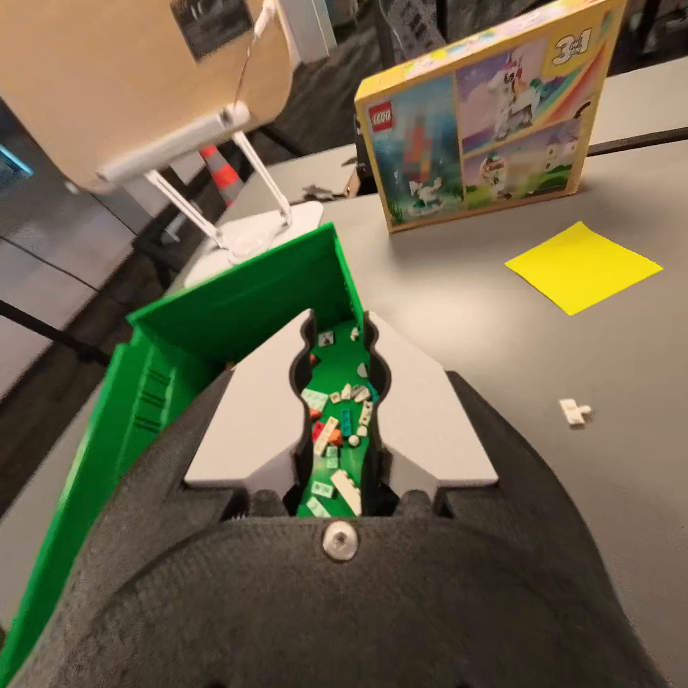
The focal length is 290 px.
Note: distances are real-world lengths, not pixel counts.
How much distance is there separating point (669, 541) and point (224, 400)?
231 millimetres

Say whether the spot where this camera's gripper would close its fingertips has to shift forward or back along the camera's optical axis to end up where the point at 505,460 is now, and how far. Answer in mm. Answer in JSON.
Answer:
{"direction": "back", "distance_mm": 84}

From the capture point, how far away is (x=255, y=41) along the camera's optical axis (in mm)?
250

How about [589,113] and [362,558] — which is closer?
[362,558]

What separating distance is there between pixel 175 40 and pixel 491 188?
339 mm

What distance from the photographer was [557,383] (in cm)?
20.9

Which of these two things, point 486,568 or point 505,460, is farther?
point 505,460

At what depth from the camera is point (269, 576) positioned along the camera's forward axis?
0.150 ft

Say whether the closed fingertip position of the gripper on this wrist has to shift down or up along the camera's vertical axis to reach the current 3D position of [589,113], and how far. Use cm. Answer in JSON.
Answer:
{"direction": "up", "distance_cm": 17.8}

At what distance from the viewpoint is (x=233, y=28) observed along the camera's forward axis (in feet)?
0.854

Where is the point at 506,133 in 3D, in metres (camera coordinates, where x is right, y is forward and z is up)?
(0.146, 0.260, 0.190)

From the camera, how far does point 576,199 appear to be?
0.292m

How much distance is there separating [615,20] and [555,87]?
41 millimetres

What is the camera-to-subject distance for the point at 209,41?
269 mm

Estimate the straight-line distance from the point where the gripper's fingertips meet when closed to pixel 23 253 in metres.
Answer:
2.764

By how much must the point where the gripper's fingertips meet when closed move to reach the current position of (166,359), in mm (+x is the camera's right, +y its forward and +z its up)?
(-176, 134, -30)

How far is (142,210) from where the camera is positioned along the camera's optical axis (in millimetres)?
2141

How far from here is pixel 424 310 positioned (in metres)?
0.285

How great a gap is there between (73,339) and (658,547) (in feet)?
3.165

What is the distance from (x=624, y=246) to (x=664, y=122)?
0.625 ft

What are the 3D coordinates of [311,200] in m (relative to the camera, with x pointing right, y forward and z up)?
(-0.055, 0.485, 0.241)

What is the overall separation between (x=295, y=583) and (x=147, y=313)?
0.288 m

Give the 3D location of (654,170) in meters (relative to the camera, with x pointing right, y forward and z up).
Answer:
(0.299, 0.278, 0.167)

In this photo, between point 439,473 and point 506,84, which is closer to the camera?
point 439,473

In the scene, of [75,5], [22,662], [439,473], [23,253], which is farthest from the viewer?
[23,253]

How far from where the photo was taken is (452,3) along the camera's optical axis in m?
3.209

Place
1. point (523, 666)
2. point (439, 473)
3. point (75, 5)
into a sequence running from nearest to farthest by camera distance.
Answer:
point (523, 666) < point (439, 473) < point (75, 5)
